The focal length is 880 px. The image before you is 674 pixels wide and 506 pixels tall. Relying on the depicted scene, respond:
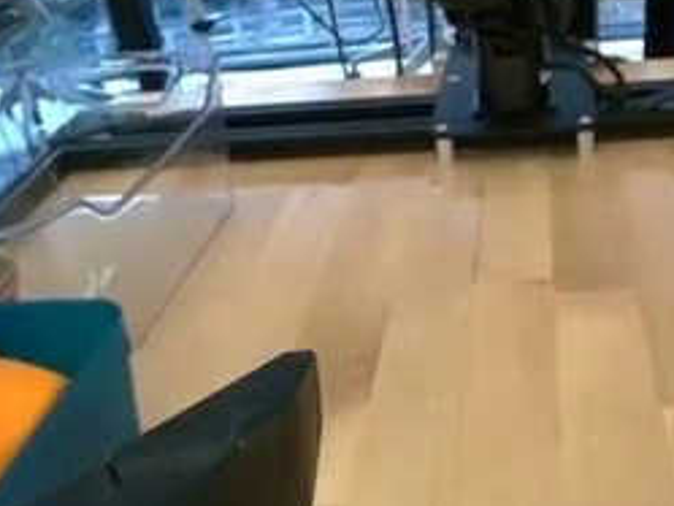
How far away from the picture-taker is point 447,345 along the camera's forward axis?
472 millimetres

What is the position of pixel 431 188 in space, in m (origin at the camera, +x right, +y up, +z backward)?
(0.071, 0.048, -0.639)

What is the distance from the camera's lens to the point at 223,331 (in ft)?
1.709

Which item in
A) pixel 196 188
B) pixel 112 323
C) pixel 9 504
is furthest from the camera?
pixel 196 188

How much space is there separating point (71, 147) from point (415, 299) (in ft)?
1.211

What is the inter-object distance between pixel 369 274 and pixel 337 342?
7.1cm

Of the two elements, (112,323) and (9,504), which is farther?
(112,323)

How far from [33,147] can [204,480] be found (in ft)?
2.370

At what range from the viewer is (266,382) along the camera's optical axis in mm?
98

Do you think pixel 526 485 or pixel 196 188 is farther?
pixel 196 188

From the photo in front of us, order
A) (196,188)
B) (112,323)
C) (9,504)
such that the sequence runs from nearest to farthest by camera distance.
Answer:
(9,504)
(112,323)
(196,188)

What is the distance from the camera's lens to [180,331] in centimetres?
52.9

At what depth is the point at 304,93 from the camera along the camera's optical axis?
806 mm

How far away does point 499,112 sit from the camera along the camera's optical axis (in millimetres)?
681

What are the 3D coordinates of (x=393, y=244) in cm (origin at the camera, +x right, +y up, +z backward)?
(3.9, 0.6, -57.6)

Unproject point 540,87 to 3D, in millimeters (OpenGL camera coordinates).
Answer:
(160, 130, -672)

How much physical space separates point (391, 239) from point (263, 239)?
0.291ft

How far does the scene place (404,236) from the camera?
0.584 metres

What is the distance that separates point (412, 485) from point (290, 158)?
0.387m

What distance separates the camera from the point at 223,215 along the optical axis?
0.653 metres

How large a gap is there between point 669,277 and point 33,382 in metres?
0.338

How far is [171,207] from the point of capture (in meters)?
0.644
